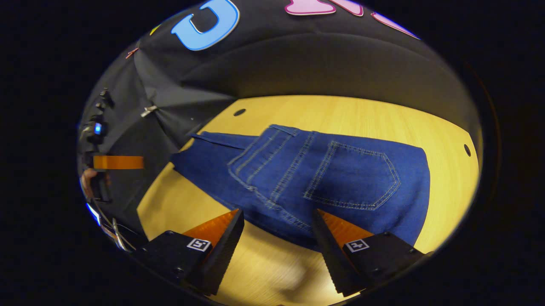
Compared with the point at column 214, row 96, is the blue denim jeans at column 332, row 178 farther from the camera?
nope
